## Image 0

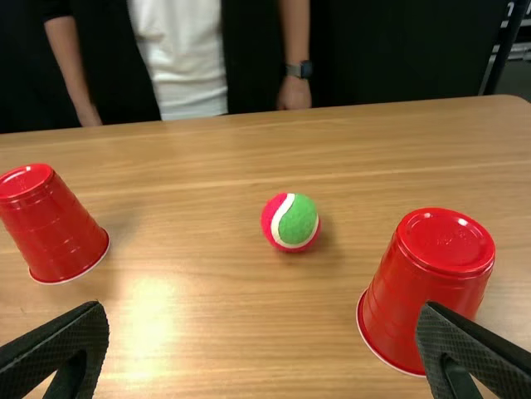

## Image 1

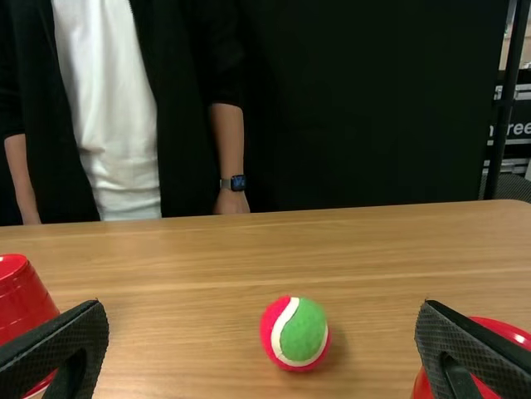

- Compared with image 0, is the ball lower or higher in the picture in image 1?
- Lower
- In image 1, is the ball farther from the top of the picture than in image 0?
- Yes
